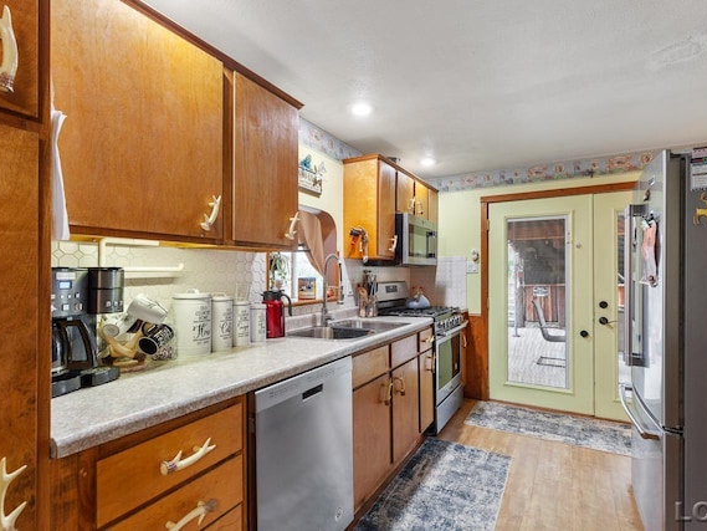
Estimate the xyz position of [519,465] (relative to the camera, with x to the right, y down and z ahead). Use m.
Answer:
(1.10, 1.31, 2.49)

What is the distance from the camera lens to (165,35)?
52.7 inches

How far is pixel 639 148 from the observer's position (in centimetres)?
305

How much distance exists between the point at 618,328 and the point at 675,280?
2.09 m

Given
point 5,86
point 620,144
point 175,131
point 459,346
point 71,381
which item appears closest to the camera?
point 5,86

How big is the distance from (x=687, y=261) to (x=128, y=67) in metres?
2.05

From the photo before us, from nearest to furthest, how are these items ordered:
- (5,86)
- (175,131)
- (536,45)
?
(5,86) < (175,131) < (536,45)

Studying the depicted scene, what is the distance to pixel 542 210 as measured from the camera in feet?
11.4

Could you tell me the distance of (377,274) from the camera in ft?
11.4

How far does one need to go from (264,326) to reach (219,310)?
0.88 feet

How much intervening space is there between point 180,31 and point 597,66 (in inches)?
73.2

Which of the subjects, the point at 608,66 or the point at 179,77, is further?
the point at 608,66

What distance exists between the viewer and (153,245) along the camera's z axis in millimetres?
1598

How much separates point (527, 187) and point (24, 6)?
11.9 feet

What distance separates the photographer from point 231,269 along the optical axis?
1972 mm

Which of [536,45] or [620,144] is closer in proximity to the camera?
[536,45]

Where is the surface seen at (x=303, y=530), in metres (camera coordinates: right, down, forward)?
(-0.19, 1.01, 1.48)

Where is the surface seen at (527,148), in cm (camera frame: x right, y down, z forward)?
(141, -94, 306)

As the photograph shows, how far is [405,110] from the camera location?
238 cm

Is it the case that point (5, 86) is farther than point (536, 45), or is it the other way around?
point (536, 45)

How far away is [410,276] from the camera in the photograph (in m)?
4.13

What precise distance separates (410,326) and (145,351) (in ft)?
5.20

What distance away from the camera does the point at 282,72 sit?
1980 mm
